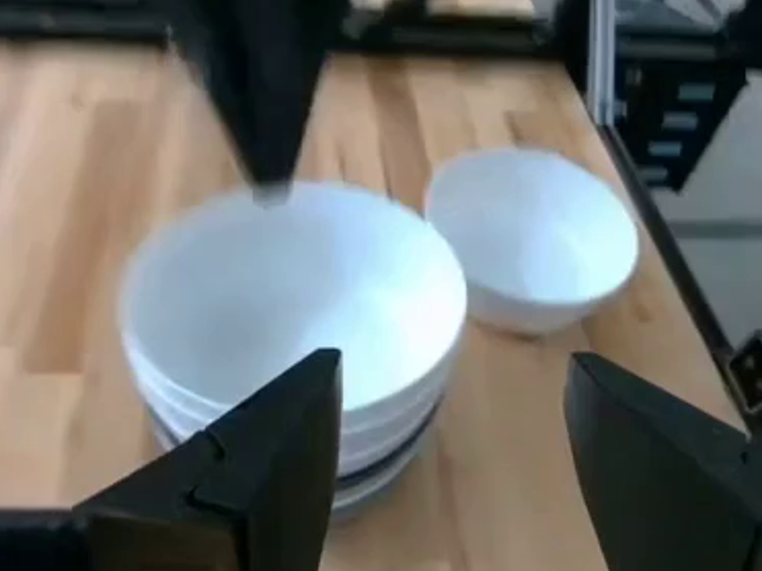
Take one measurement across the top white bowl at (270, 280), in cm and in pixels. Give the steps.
Actual span ≈ 15.0 cm
Edge pixels: (122, 291), (465, 312)
Span in pixels = sqrt((465 - 122)^2 + (312 - 291)^2) = 344 px
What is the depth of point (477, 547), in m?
0.379
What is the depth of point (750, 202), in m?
1.988
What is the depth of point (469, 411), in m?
0.436
